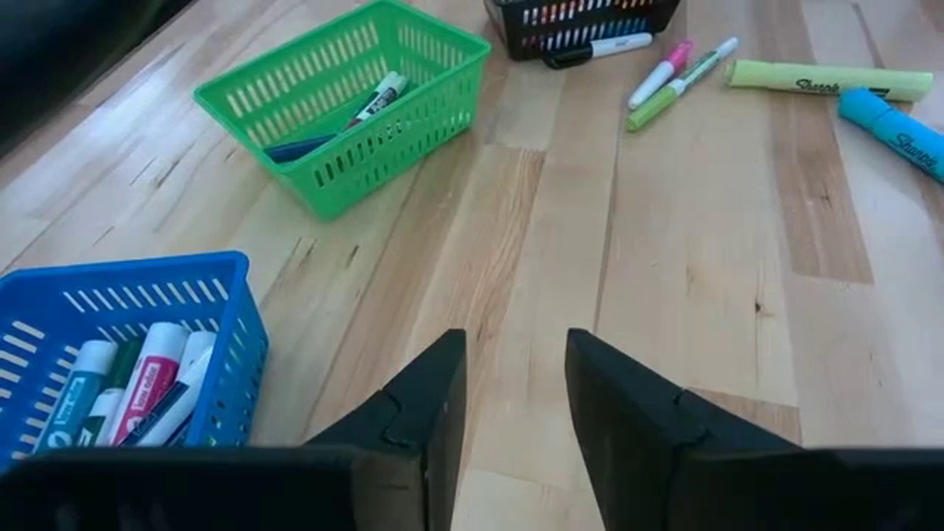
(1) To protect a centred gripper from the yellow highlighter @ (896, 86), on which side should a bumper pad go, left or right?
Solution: right
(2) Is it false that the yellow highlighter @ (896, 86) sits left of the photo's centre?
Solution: yes
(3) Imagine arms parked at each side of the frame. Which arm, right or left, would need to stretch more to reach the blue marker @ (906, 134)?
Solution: left
